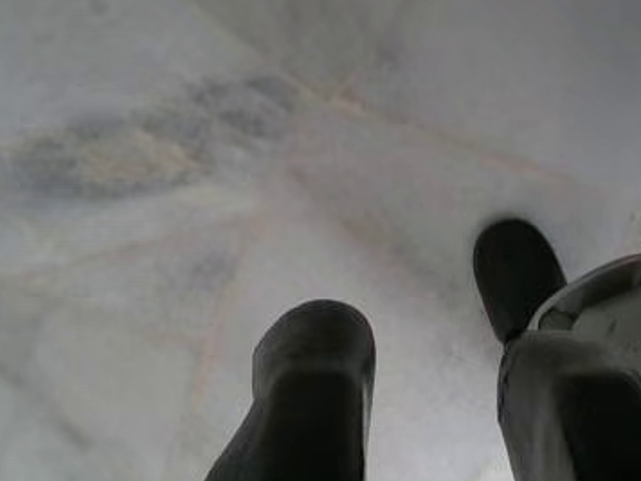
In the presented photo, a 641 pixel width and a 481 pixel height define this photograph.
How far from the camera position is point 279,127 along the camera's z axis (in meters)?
0.648

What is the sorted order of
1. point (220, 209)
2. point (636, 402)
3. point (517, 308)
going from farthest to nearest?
point (220, 209)
point (517, 308)
point (636, 402)

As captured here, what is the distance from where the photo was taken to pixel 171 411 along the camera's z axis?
69.0cm

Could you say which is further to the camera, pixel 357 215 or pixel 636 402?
pixel 357 215

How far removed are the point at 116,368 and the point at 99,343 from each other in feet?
0.091

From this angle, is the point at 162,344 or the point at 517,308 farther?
the point at 162,344

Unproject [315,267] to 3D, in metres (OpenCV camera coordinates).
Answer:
(-0.003, 0.024, 0.655)

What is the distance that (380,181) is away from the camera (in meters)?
0.639

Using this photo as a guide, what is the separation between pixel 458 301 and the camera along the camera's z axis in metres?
0.641

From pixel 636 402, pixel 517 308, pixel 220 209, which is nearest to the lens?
pixel 636 402

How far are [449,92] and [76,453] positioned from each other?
48.1 cm

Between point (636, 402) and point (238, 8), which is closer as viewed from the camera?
point (636, 402)

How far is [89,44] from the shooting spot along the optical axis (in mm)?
667

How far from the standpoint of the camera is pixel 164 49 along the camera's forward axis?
0.657 metres

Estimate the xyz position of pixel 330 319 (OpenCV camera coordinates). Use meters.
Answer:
(0.001, 0.010, 0.095)

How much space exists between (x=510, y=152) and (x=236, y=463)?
585 millimetres

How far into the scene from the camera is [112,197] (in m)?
0.677

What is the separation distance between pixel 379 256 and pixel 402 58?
17.1cm

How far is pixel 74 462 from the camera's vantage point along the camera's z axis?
0.710 metres

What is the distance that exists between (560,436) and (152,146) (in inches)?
24.79

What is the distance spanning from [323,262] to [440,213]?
111 mm

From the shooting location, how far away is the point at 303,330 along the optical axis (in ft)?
0.302

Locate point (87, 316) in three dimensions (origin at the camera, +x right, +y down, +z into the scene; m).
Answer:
(-0.215, 0.070, 0.693)
